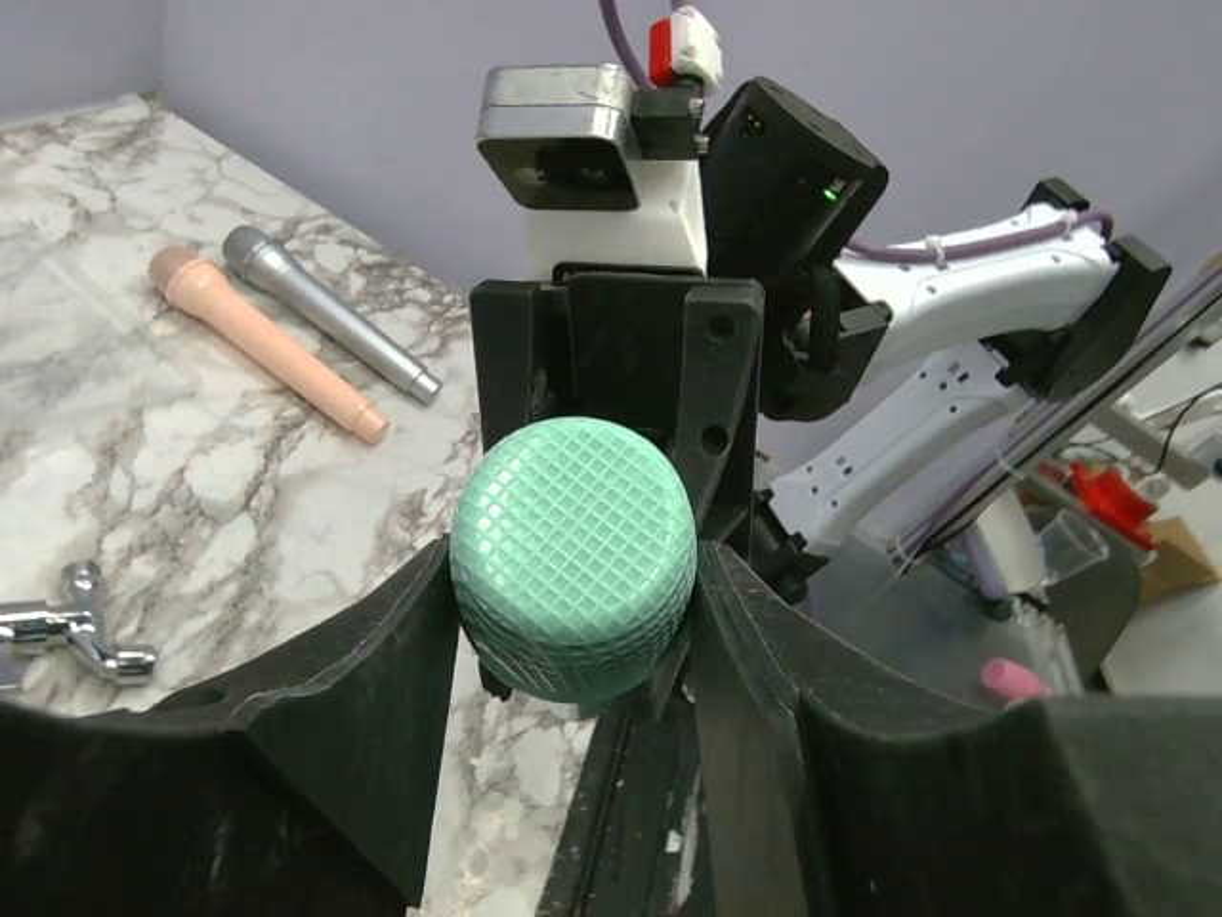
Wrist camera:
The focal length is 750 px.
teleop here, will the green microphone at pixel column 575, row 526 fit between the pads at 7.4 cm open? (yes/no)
yes

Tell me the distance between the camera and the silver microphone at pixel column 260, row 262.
67.0 cm

